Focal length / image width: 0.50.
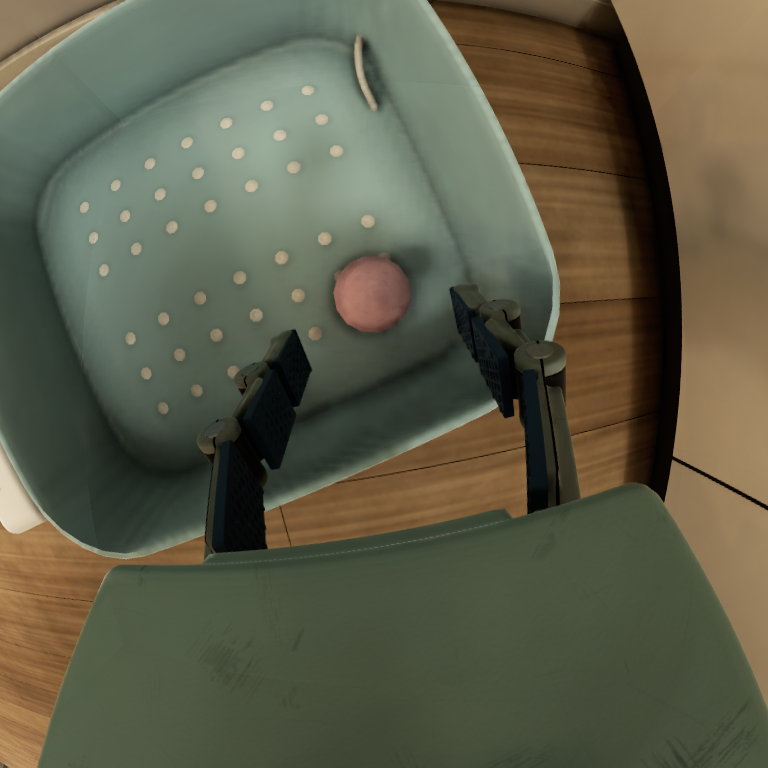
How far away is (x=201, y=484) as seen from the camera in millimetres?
231

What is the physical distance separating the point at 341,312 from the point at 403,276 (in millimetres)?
46

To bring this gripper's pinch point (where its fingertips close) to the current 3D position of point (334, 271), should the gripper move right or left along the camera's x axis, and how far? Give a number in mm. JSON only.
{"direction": "left", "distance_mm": 32}

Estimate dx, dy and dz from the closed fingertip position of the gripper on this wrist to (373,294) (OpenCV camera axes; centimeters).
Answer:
(-0.3, -3.7, 5.8)

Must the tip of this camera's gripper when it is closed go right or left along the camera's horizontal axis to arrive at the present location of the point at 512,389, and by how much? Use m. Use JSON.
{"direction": "right", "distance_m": 0.047}

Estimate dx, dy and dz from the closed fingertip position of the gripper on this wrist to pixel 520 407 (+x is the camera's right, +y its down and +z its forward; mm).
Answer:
(46, 24, -53)

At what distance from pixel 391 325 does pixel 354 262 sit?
0.158 ft

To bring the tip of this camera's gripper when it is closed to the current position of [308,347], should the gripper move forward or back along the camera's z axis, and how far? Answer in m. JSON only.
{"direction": "forward", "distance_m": 0.102}

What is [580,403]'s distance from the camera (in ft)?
1.17

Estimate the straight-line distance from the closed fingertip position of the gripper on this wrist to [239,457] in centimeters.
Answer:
8.1

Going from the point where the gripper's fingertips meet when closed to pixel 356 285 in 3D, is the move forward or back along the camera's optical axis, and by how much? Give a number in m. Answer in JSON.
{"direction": "forward", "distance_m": 0.059}

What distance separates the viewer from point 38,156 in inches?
6.80

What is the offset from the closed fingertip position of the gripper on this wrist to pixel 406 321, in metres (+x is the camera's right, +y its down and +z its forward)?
(0.019, -0.029, 0.108)

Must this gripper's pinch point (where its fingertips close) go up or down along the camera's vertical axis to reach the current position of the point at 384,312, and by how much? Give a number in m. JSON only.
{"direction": "up", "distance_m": 0.027}

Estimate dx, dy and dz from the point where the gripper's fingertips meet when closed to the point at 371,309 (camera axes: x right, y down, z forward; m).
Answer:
(-0.005, -0.029, 0.061)

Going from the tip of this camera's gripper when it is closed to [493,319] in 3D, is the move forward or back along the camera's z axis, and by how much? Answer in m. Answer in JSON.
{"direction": "back", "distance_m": 0.034}

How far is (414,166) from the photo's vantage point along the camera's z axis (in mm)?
254

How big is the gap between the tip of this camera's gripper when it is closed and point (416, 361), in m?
0.12

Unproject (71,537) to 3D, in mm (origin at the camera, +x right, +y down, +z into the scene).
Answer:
(-182, 89, 159)
